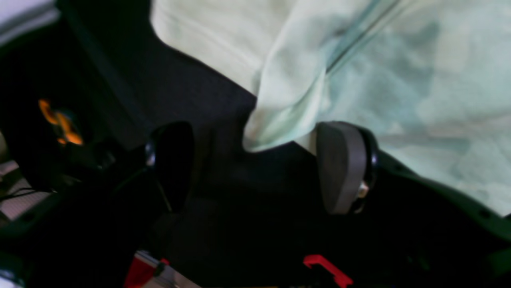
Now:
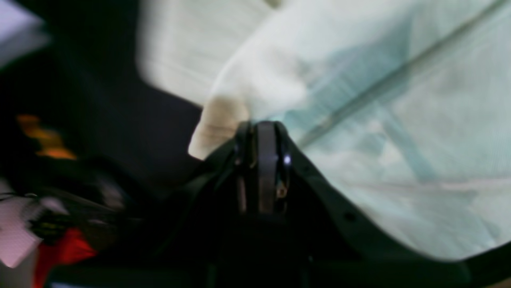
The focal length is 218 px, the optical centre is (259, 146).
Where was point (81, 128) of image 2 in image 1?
[89, 110]
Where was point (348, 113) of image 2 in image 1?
[352, 45]
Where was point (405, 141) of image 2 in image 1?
[421, 73]
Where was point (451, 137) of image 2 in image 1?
[478, 58]
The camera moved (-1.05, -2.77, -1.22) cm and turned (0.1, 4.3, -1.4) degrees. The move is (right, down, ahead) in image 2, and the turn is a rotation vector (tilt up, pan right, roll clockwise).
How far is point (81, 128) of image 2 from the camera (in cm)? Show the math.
Same point in image 1: (89, 110)
Lens distortion: small
Without the rotation = (89, 110) rotated by (-0.1, -4.3, 1.4) degrees = (62, 103)
Parallax in y = 103 - 128 = -25 px
Pixels from centre = 103 - 146 = -43 px
Depth = (focal length * move down - pixels from centre * move ahead) / parallax = (218 * (-2.77) - (-43) * (-1.22)) / (-25) = (-603.86 - 52.46) / (-25) = -656.32 / (-25) = 26.3 cm
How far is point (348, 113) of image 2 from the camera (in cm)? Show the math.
Same point in image 1: (352, 45)
Lens distortion: small
Without the rotation = (352, 45) rotated by (-0.1, -4.3, 1.4) degrees = (335, 50)
Parallax in y = 50 - 113 = -63 px
Pixels from centre = 50 - 146 = -96 px
Depth = (focal length * move down - pixels from centre * move ahead) / parallax = (218 * (-2.77) - (-96) * (-1.22)) / (-63) = (-603.86 - 117.12) / (-63) = -720.98 / (-63) = 11.4 cm
